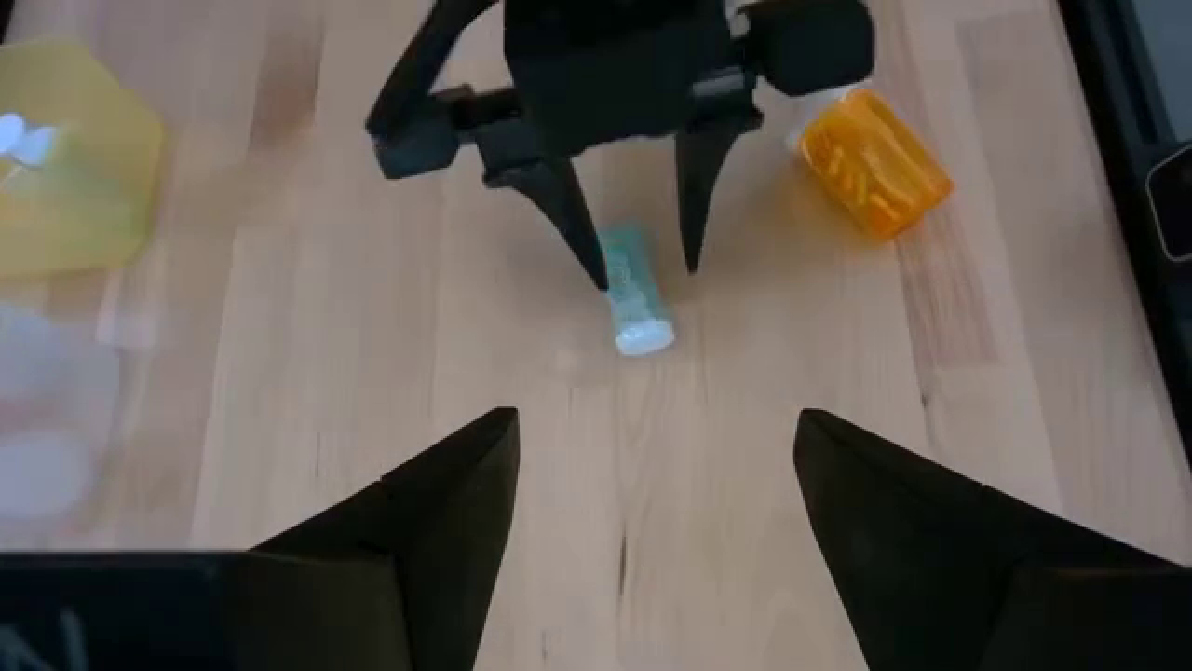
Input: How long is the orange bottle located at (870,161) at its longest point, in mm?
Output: 63
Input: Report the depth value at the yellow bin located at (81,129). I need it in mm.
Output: 352
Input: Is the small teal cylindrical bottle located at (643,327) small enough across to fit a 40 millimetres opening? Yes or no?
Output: yes
